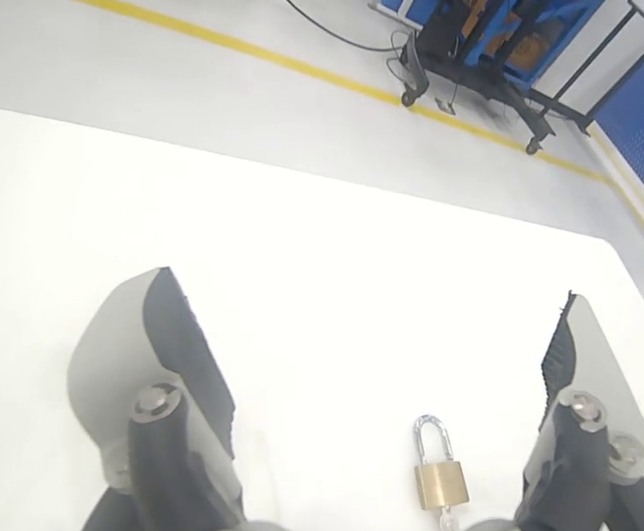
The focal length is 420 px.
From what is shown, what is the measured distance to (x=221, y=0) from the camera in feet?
6.631

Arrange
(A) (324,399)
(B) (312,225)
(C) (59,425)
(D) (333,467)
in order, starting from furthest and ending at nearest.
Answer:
(B) (312,225) > (A) (324,399) > (D) (333,467) > (C) (59,425)

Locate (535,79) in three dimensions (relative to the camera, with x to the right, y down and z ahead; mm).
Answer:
(1625, -1439, 3038)

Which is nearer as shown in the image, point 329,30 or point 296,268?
point 296,268

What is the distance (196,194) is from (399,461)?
29.9 centimetres

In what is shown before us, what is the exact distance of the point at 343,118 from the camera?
1.883 m

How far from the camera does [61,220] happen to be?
0.344 metres

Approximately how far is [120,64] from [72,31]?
188mm

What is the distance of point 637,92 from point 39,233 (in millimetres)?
4185

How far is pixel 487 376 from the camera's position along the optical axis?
429 millimetres

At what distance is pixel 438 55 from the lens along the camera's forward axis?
225.4 centimetres

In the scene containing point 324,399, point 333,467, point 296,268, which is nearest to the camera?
point 333,467

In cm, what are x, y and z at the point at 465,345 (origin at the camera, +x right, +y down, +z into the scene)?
(15.7, 8.7, 44.1)

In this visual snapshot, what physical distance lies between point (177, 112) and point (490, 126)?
1960mm

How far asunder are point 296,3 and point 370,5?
2.408 ft

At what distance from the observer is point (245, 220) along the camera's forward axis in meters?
0.417

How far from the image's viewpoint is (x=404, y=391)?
1.238 ft

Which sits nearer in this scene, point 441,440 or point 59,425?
point 59,425

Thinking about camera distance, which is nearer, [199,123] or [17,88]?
[17,88]

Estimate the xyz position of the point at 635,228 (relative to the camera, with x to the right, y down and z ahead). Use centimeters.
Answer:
(232.0, -28.7, 278.4)

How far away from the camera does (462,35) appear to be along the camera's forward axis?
8.714ft

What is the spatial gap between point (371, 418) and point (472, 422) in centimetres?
11.4

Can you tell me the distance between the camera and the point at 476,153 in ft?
7.477
